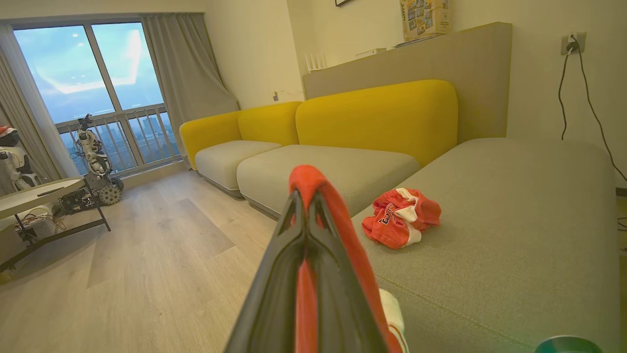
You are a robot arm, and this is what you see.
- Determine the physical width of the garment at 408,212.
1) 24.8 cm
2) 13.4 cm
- 2
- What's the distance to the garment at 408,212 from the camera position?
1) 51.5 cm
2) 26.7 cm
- 1
